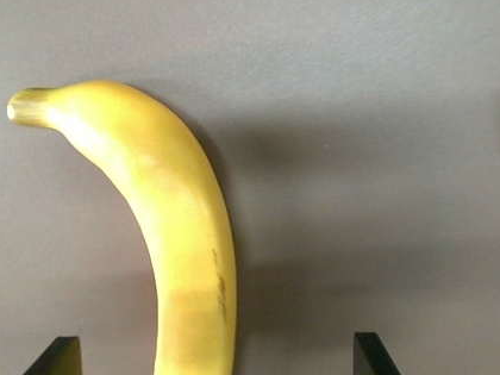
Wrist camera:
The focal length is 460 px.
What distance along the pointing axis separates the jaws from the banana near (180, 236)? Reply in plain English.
Roughly 1.3 inches.
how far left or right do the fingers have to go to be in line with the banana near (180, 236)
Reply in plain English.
0.7 inches left, approximately.
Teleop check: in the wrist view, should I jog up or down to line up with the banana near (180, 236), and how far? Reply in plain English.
Jog 1.3 inches up.
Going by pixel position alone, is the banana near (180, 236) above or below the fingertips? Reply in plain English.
The banana near (180, 236) appears above the fingertips in the picture.
